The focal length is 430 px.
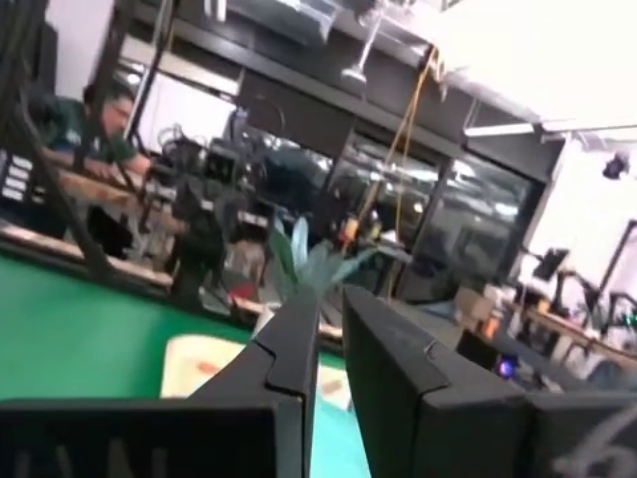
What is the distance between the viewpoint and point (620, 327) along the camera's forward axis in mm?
2879

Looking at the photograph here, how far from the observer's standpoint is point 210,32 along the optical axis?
11.529ft

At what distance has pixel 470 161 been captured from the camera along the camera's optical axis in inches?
160.56

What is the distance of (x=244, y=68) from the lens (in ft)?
11.801

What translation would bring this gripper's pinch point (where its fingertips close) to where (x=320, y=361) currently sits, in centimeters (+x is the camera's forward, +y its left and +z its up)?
(66.2, 0.3, -20.1)

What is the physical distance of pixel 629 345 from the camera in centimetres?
275.2

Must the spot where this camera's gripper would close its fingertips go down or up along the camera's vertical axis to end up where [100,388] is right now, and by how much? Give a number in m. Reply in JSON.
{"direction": "down", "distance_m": 0.139}

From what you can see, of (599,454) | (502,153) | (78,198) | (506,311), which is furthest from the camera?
(502,153)

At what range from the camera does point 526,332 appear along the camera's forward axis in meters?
3.279

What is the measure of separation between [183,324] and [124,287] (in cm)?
11.8

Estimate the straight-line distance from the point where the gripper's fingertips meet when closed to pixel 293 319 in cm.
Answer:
2.7

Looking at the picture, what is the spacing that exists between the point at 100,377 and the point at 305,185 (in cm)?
323.0

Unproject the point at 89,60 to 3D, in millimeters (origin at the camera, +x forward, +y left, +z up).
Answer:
(3399, 1871, 1459)

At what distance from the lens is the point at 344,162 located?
3.842 meters

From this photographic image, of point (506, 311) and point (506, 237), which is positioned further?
point (506, 237)

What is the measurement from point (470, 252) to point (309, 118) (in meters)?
1.969

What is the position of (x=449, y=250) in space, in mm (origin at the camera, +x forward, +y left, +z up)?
(4134, -1225, -103)

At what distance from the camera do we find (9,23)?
1.888 feet

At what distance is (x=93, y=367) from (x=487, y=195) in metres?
4.152

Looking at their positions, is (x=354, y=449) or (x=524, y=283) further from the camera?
(x=524, y=283)

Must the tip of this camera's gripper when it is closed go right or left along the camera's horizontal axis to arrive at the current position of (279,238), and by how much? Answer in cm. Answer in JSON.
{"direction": "left", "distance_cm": 6.2}

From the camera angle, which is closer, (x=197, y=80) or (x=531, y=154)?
(x=197, y=80)

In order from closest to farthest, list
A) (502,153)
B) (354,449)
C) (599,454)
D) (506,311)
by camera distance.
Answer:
(599,454), (354,449), (506,311), (502,153)

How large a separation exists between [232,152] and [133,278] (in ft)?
0.909

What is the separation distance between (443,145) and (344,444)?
12.454ft

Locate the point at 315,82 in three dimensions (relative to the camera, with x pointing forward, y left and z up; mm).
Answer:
(3716, 33, 1349)

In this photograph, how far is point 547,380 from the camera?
282.7cm
